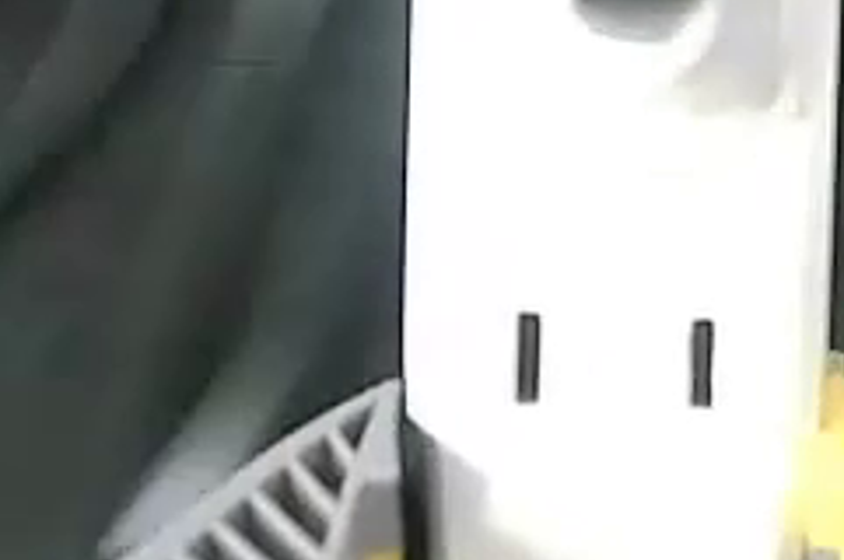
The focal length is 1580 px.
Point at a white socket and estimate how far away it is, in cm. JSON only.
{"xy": [621, 215], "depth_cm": 11.9}
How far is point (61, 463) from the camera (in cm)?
18.3
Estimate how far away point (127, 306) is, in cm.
18.4
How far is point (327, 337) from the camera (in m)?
0.178
